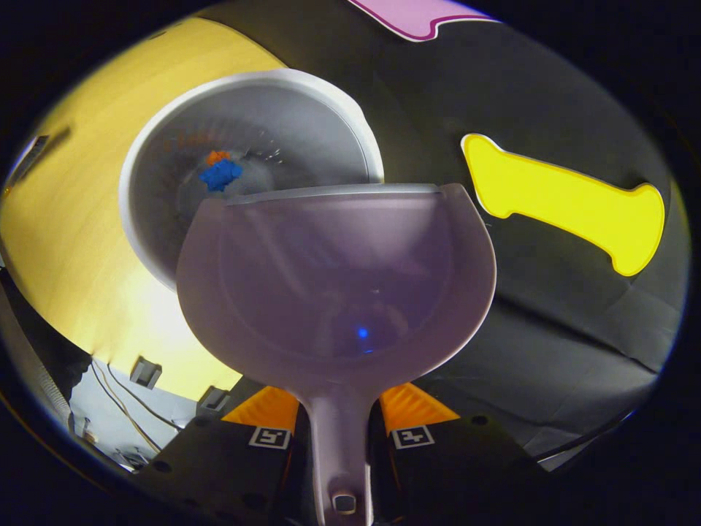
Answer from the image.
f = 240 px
[INFO] camera-to-spot at pixel (225, 234) distance: 16 cm
[INFO] camera-to-spot at pixel (147, 326) distance: 28 cm
[INFO] the spot at pixel (262, 268) depth: 16 cm
[INFO] camera range to the spot at pixel (360, 216): 16 cm
[INFO] farther target (the spot at pixel (300, 375), the spot at pixel (504, 203)): the spot at pixel (504, 203)
[INFO] estimated depth of the spot at pixel (282, 324): 15 cm
[INFO] est. distance the spot at pixel (147, 326) to the spot at pixel (282, 324): 35 cm
[INFO] straight-line distance the spot at pixel (360, 216) to the spot at pixel (262, 268): 8 cm
